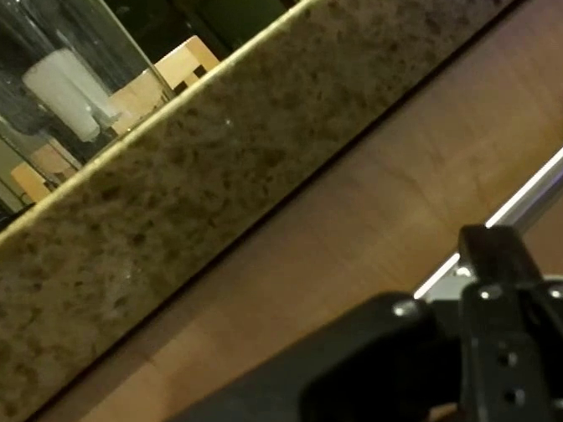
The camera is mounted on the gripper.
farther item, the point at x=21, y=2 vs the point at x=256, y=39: the point at x=21, y=2
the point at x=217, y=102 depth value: 0.17 metres
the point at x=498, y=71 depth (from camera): 0.19 metres
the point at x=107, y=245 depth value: 0.17 metres
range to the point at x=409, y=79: 0.18 metres
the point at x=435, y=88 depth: 0.19 metres
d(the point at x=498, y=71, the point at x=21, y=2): 0.50 metres
